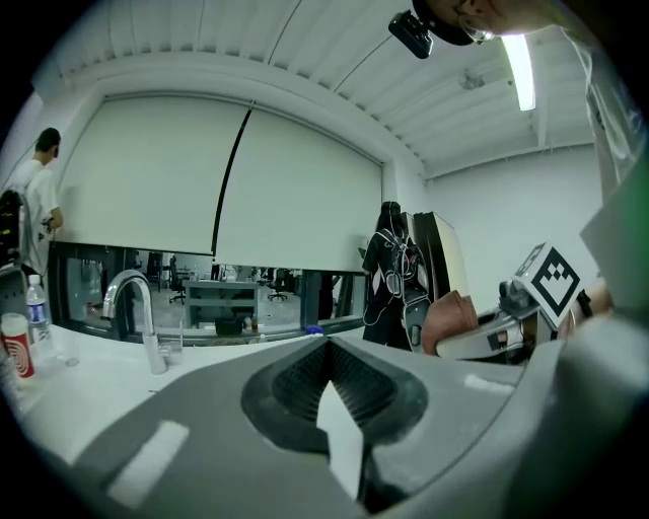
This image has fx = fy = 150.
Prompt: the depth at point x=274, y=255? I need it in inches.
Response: 46.2 inches

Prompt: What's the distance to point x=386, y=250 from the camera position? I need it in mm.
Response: 1100 millimetres

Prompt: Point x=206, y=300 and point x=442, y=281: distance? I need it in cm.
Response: 292.0 centimetres

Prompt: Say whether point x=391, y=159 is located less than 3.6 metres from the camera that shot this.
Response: yes

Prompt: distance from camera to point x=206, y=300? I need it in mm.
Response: 1747 millimetres

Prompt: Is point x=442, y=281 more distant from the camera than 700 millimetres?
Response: yes

